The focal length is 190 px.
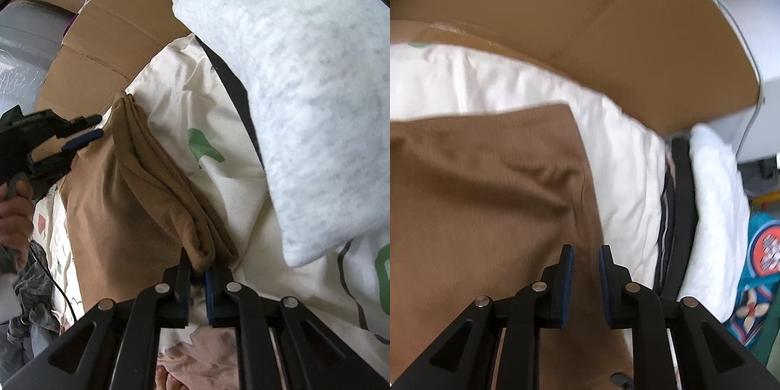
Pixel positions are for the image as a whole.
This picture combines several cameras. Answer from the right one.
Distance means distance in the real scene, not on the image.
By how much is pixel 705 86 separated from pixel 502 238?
0.275 meters

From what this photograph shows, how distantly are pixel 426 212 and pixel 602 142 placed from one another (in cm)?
19.7

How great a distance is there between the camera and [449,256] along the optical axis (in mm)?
107

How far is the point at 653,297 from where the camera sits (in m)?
0.067

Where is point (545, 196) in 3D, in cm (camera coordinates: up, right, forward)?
(-0.1, -3.1, 14.5)

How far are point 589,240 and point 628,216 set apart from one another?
0.090 metres

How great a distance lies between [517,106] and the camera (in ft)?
0.559

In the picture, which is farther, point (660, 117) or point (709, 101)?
point (660, 117)

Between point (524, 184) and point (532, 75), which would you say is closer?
point (524, 184)

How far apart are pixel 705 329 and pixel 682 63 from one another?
241 millimetres

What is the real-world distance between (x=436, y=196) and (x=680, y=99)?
0.284 meters

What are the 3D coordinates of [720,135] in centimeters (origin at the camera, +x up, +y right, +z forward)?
(10.8, 23.5, 25.5)

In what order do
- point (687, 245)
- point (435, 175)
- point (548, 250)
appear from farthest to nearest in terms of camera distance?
1. point (687, 245)
2. point (548, 250)
3. point (435, 175)

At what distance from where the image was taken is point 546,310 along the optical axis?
0.217 feet

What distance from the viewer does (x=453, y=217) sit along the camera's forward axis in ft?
0.367

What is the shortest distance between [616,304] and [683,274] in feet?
0.700

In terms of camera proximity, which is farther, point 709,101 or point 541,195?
point 709,101

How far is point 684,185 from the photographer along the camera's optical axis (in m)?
0.257

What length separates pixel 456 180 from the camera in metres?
0.110

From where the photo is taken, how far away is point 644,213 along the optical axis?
0.809 ft

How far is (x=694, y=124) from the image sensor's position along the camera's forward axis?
0.241 metres

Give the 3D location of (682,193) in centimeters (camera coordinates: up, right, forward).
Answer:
(0.4, 14.5, 25.6)

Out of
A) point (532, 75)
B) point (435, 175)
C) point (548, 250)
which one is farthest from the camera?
point (532, 75)
